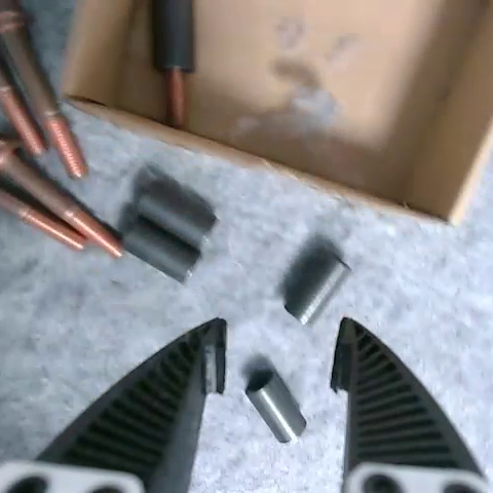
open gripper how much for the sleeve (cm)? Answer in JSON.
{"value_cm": 1.9}
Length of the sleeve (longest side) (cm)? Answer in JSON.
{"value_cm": 3.9}
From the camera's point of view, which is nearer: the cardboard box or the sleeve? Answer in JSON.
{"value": "cardboard box"}
